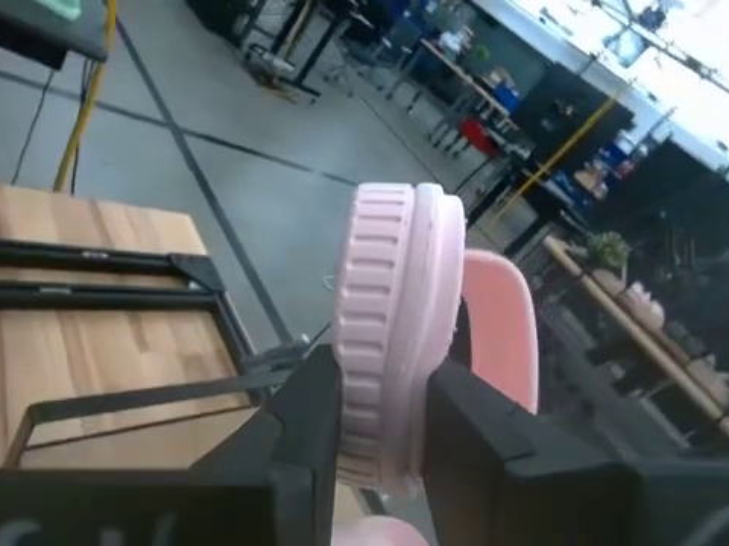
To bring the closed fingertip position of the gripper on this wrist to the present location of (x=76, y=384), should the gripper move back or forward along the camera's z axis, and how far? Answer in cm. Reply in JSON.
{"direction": "forward", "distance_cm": 30.3}

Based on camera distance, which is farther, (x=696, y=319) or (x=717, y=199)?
(x=717, y=199)

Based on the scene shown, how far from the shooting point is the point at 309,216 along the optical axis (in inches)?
115.76

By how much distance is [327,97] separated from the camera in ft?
16.74

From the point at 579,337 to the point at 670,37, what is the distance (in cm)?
276.0

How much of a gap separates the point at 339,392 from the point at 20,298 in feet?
1.49

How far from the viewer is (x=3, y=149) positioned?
177.9 centimetres

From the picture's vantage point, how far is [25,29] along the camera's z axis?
1.702ft

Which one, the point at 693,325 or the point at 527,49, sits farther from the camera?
the point at 527,49

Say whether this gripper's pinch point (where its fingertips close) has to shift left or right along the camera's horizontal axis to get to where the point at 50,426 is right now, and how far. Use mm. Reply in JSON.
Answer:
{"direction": "left", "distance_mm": 160}

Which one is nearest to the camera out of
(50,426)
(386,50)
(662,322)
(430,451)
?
(430,451)

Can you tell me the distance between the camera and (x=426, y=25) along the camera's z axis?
5.32m

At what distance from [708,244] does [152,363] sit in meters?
3.43

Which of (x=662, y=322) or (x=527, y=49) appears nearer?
(x=662, y=322)

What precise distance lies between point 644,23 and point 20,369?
4.86 m

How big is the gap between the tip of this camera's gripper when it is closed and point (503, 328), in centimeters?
7.4

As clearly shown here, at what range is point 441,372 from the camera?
0.09 m

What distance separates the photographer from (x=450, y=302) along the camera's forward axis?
0.10m

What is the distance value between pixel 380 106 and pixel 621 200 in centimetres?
296.9

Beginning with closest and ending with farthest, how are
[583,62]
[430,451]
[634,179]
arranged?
[430,451] < [634,179] < [583,62]

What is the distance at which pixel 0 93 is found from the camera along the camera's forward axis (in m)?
2.00

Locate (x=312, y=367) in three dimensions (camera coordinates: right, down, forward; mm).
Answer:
(-10, 18, 90)

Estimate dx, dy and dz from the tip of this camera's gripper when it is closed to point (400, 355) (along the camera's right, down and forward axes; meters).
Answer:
(0.003, -0.003, -0.015)

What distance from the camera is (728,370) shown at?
2.44 m

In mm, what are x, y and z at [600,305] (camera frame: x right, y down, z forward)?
(1088, 152, 2338)

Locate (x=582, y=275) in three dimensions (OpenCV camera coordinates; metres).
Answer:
(0.992, 0.011, 2.308)

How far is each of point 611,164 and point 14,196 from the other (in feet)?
12.23
